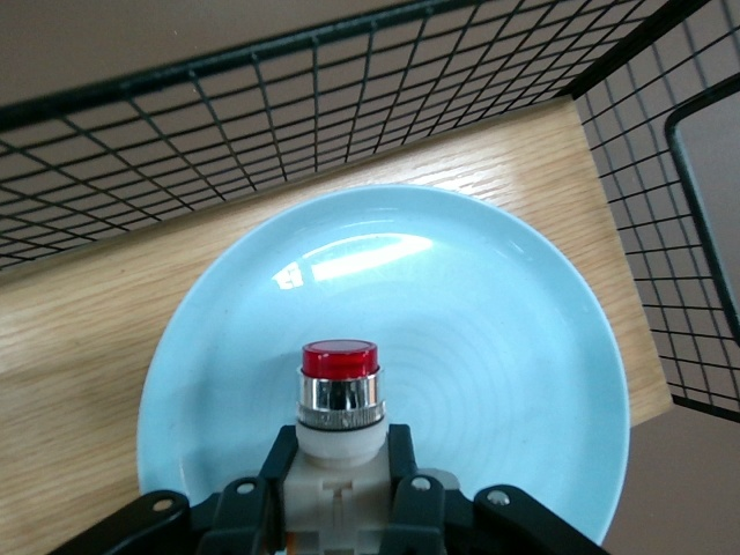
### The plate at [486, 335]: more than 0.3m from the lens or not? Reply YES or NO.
NO

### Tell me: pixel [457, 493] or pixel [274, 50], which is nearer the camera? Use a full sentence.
Looking at pixel [457, 493] and pixel [274, 50], what sits nearer the lens is pixel [274, 50].

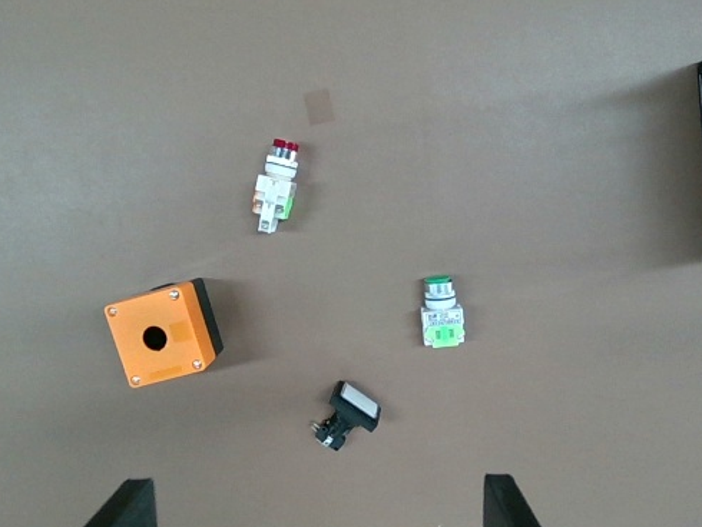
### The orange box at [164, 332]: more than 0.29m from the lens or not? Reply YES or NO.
YES

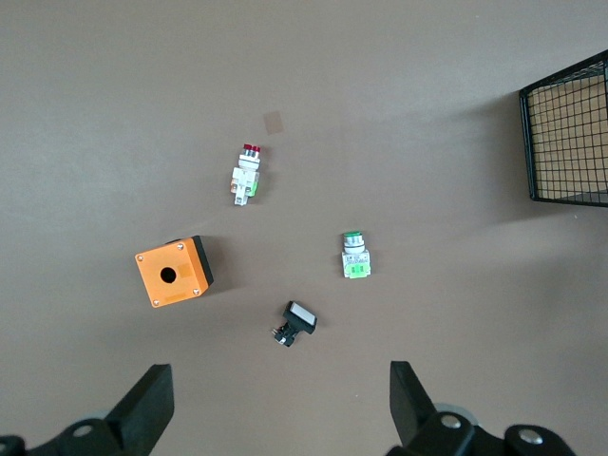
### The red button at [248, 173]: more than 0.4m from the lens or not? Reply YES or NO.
YES

